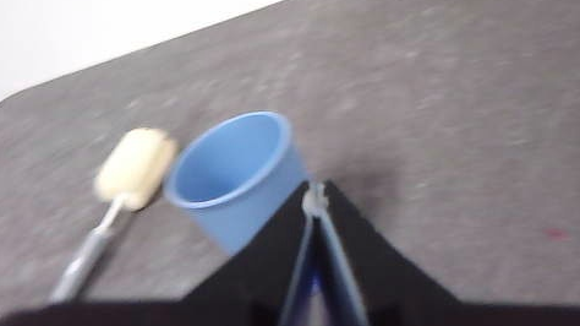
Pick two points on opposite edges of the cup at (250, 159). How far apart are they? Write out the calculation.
Physical size: about 7.8 cm
Endpoints: (195, 219), (287, 120)
Apparent size = sqrt((287 - 195)^2 + (219 - 120)^2) = 135 px
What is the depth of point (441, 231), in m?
0.36
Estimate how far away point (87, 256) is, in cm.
48.5
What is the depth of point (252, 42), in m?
0.75
